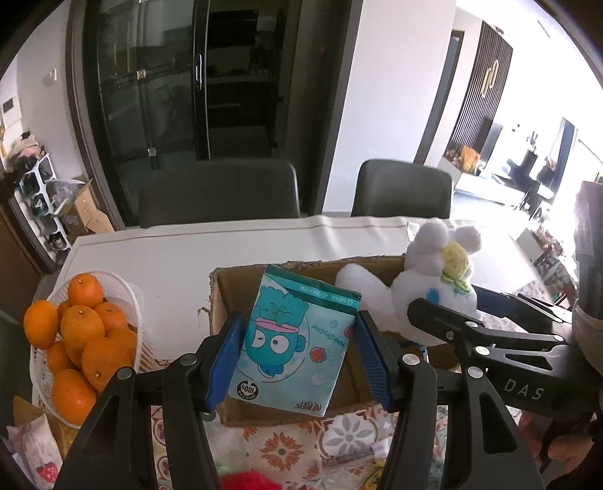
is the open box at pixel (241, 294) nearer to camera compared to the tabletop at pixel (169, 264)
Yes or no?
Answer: yes
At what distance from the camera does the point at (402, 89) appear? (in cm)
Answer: 97.0 cm
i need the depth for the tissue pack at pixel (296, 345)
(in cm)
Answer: 10.4 cm
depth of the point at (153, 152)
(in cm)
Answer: 109.5 cm
